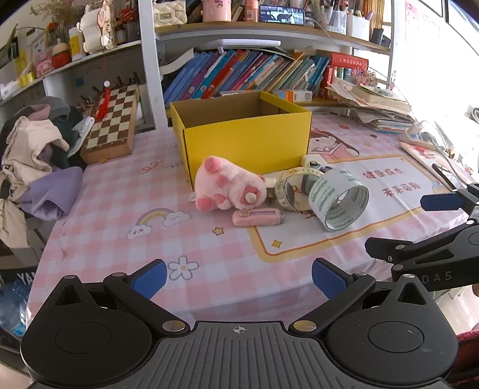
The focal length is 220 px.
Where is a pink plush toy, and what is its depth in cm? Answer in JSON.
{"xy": [223, 184], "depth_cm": 30.5}
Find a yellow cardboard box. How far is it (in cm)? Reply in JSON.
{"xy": [260, 131], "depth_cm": 36.0}
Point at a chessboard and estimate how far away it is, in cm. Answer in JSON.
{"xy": [108, 139], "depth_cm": 48.5}
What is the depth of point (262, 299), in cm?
23.9
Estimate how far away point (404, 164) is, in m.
0.470
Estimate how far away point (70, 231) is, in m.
0.313
